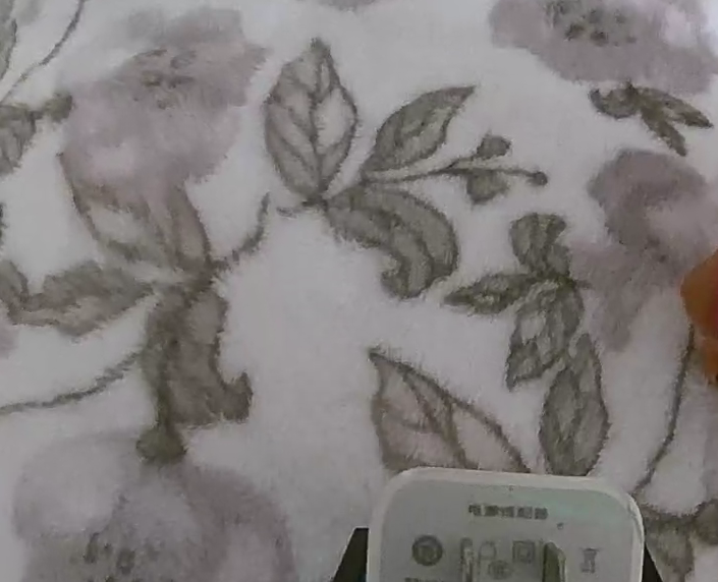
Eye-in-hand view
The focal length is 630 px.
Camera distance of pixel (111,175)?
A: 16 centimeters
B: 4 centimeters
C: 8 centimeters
A: 16 centimeters

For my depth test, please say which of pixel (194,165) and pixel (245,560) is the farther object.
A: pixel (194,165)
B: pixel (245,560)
A: pixel (194,165)

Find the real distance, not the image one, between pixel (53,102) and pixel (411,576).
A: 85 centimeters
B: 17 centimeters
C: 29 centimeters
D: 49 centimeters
B: 17 centimeters

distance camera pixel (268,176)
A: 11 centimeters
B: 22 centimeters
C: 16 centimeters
C: 16 centimeters

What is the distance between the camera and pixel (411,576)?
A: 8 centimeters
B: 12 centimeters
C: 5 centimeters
A: 8 centimeters

